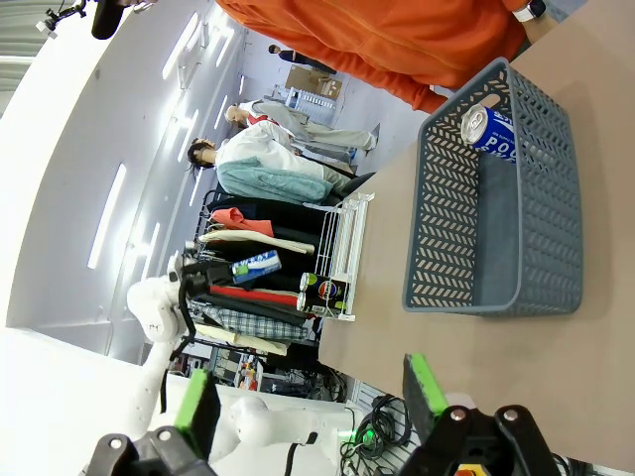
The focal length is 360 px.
* **real distance the spot at pixel (54,352) to the spot at pixel (559,28):** 6.9 feet
* **the spot at pixel (133,233)/the spot at pixel (390,306) farther from lens:** the spot at pixel (133,233)
* **the spot at pixel (206,66) depth (from camera):** 14.4 feet
* **d_depth(the spot at pixel (107,100), the spot at pixel (559,28)):** 6.7 feet
* **distance camera to the spot at pixel (102,282):** 10.1 feet
